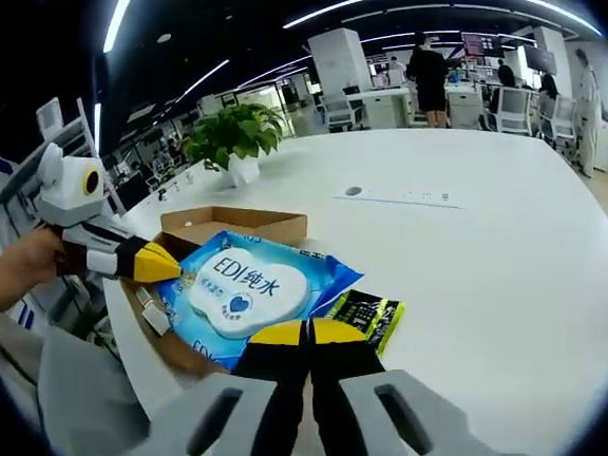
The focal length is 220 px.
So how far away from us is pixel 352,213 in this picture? 43.2 cm
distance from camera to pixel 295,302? 13.9 cm
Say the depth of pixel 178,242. 39.0 cm
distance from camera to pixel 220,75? 475.3 cm
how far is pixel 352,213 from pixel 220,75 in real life 646.4 cm
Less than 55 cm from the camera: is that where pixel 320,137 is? Nope
